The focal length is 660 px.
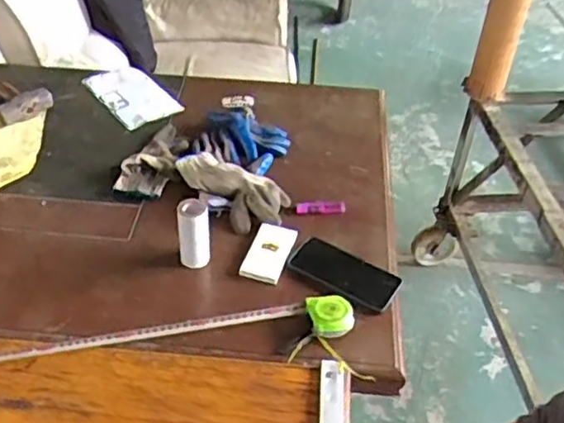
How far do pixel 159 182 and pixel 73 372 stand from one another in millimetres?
363

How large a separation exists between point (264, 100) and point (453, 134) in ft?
4.502

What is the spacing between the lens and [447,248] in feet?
6.272

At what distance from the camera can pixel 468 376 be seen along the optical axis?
1.726 meters

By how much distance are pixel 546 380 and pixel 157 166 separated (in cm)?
115.9

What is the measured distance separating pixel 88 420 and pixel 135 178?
431 millimetres

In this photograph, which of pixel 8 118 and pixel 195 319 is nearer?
pixel 195 319

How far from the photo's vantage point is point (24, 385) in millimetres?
797

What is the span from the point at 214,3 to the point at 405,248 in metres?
1.084

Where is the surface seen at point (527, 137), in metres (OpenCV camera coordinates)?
(0.599, -0.180, 1.620)

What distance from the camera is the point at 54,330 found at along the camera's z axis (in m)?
0.855

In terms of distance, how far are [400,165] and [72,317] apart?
63.74 inches

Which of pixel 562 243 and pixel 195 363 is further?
pixel 562 243

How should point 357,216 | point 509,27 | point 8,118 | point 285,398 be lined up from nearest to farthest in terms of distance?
1. point 285,398
2. point 357,216
3. point 8,118
4. point 509,27

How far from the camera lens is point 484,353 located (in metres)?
1.797

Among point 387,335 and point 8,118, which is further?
point 8,118

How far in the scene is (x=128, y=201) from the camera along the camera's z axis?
1.053 metres

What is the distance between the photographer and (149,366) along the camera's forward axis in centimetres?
81.9

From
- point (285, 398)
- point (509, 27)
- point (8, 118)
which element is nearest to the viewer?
point (285, 398)

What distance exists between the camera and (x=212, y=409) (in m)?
0.785

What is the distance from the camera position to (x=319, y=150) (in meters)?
1.158

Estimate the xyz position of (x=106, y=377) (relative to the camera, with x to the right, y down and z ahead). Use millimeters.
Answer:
(-219, 207, 809)

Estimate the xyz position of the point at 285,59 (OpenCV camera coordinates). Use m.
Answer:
(0.011, -0.516, 2.236)
